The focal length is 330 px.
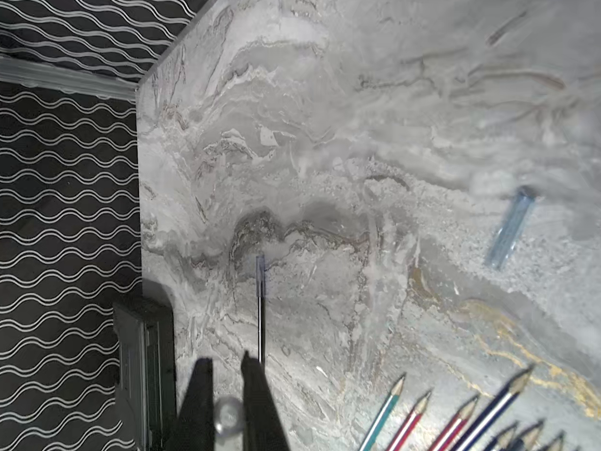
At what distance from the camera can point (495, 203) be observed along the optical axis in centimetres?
24.7

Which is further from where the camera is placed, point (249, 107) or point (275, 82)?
point (249, 107)

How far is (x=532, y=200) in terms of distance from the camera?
23.4 cm

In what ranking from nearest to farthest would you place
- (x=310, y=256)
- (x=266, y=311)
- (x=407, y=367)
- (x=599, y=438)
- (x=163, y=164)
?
1. (x=599, y=438)
2. (x=407, y=367)
3. (x=310, y=256)
4. (x=266, y=311)
5. (x=163, y=164)

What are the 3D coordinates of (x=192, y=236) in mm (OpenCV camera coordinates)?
(-187, 18, 538)

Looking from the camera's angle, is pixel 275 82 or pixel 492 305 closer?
pixel 492 305

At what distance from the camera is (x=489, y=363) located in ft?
0.845

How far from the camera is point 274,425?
72 millimetres

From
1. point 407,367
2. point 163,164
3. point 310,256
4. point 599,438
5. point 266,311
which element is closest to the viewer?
point 599,438

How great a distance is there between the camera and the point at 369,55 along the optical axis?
299mm

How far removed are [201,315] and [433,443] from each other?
0.351m

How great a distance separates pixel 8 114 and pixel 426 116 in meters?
0.785

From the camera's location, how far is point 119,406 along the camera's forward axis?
649 mm

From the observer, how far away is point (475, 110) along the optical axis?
0.818 ft

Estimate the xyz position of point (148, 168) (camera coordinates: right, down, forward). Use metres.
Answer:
(-0.337, -0.117, 0.663)

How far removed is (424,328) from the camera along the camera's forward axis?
285mm

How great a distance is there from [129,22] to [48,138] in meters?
0.317

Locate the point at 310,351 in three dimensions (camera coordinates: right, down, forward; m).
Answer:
(0.006, 0.123, 0.367)

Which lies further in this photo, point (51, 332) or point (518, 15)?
point (51, 332)

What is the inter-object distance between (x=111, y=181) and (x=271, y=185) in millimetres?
537

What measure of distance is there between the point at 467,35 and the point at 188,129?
0.422m

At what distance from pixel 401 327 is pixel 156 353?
1.493ft

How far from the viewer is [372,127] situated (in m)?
0.302
